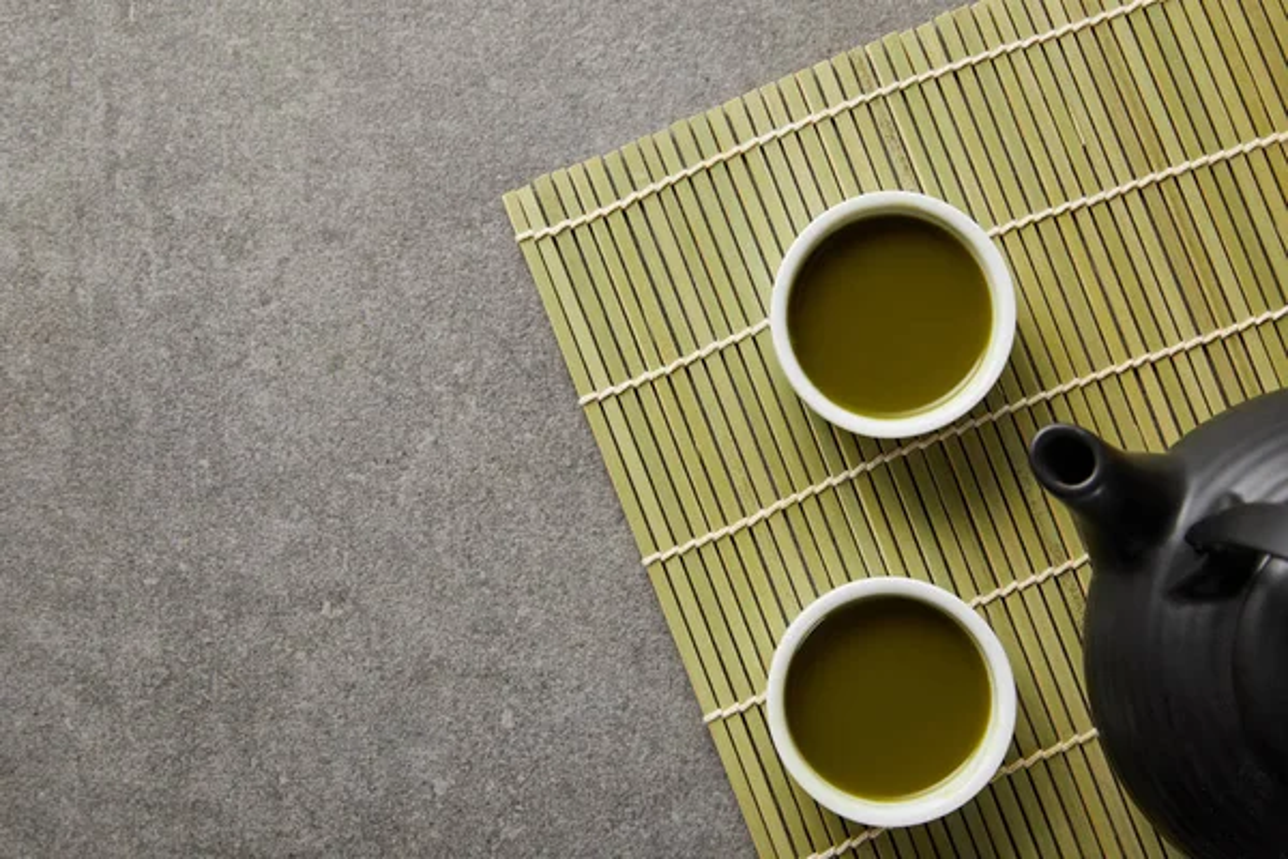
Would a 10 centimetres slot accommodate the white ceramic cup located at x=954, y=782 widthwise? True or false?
True.
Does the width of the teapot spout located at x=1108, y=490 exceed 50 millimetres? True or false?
False.
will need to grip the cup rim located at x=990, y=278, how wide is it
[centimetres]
7.1 centimetres.
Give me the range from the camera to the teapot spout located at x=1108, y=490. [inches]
19.7 inches.
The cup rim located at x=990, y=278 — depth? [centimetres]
61.9 centimetres.
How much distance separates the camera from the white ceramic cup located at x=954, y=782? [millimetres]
624 millimetres.
